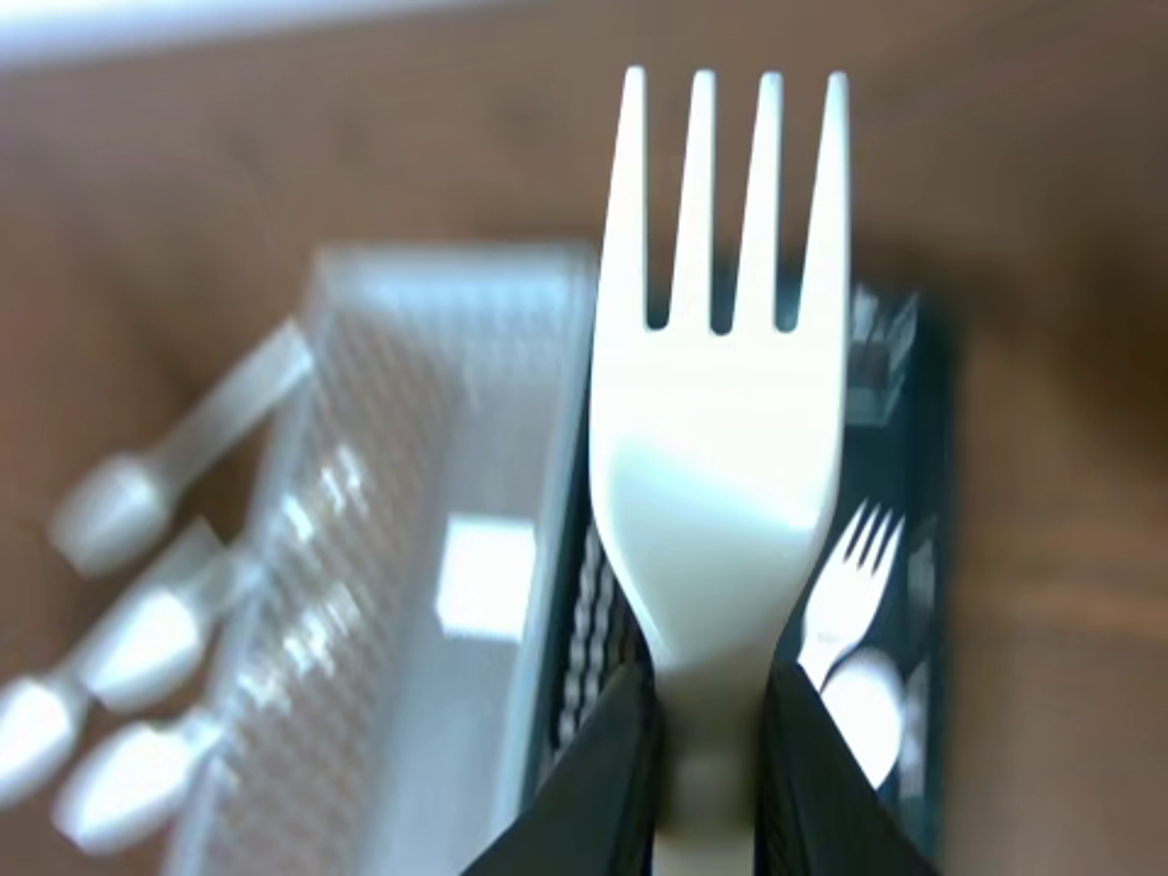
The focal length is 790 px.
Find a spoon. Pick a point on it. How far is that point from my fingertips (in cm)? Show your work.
Where the fingertips would meet: at (701, 725), depth: about 9.5 cm
Spoon: at (118, 507), depth: about 43.8 cm
Forward = object depth - fingertip depth = 43.8 - 9.5 = 34.3 cm
Right of the fingertips: about -32.8 cm
Down from the fingertips: about 0.6 cm
Distance = sqrt(forward^2 + right^2 + down^2) = sqrt(34.3^2 + (-32.8)^2 + 0.6^2) = 47.5 cm
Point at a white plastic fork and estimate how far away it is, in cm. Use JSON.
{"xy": [852, 580], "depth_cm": 31.5}
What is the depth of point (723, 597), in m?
0.087
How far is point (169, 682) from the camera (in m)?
0.398
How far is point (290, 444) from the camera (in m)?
0.312
